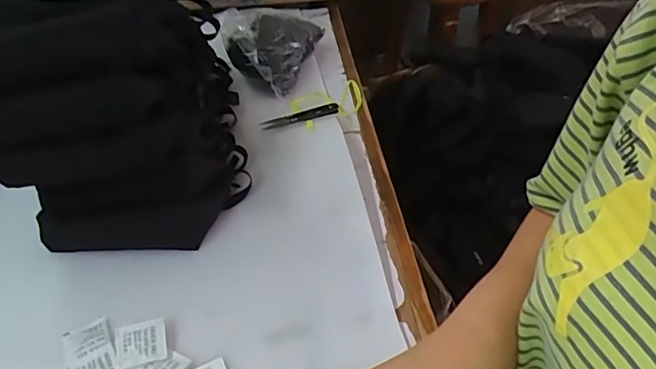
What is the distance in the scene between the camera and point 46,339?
46.9 centimetres

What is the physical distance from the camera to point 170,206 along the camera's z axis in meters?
0.52

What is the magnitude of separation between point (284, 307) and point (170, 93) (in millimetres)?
228

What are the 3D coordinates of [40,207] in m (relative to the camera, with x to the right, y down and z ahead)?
(-0.296, 0.024, 0.540)

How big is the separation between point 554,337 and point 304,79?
21.97 inches

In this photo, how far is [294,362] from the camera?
448mm

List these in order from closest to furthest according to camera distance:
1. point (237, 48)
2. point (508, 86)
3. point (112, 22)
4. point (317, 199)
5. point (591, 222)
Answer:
1. point (591, 222)
2. point (112, 22)
3. point (317, 199)
4. point (237, 48)
5. point (508, 86)

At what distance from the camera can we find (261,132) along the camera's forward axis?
0.64 m

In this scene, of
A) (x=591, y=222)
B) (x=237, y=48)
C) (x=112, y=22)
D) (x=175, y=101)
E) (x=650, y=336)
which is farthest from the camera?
(x=237, y=48)

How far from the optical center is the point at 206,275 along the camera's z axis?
1.669 ft

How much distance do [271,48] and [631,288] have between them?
1.911 feet

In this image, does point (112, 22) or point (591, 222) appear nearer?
point (591, 222)

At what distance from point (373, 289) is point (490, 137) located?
1.806ft

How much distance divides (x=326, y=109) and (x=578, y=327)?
49.5cm

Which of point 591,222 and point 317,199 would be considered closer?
point 591,222

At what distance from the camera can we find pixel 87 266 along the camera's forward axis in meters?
0.52

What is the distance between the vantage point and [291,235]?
0.55m

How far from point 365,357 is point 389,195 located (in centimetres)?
20.4

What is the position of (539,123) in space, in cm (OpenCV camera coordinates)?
(37.6, -10.9, 93.7)

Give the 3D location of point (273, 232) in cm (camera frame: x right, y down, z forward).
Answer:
(-5.7, 5.0, 54.6)

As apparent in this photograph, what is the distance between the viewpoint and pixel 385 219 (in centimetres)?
57.1

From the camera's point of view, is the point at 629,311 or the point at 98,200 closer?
the point at 629,311

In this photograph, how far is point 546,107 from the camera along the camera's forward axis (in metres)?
0.93
